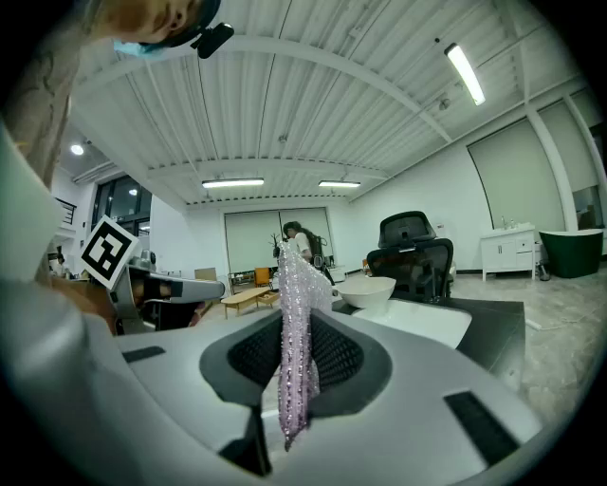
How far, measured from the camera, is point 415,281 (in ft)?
2.404

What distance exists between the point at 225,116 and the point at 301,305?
7.559 feet

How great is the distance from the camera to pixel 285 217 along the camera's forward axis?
15.171 feet

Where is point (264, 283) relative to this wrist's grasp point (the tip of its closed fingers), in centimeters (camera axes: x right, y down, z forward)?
(-107.1, 117.7, 368.9)

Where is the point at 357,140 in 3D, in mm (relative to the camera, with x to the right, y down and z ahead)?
(1008, -1830, 2275)

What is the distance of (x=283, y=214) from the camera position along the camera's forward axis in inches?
181.38

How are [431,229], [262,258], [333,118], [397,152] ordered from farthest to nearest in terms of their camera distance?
[262,258] → [397,152] → [333,118] → [431,229]

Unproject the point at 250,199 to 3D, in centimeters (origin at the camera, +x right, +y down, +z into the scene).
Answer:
(-161.8, -121.6, 421.3)

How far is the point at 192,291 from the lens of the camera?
0.138 m

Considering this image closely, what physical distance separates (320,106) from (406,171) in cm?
295.8

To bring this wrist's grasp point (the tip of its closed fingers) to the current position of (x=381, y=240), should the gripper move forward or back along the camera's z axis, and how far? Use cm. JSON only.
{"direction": "forward", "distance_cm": 75.3}

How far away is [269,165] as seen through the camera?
2.498 m

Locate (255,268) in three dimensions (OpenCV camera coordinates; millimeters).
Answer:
(-1426, 877, 4136)

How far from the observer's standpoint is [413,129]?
72.86 inches

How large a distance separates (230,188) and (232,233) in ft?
4.548

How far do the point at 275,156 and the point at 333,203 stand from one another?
9.974 feet

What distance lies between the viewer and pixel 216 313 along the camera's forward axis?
99.96 inches

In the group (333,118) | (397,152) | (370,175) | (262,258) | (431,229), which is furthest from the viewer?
(262,258)

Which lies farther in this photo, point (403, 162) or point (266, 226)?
point (266, 226)

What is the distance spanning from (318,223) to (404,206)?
2.742 metres

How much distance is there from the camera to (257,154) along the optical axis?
7.500ft

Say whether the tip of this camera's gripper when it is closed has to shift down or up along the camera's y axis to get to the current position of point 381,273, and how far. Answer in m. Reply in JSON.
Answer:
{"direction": "down", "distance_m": 0.176}

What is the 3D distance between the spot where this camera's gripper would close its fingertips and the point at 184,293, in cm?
13.2

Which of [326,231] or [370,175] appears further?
[326,231]

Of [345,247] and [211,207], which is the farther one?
[345,247]

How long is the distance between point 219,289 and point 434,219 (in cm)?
404.1

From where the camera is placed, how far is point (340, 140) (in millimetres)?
2256
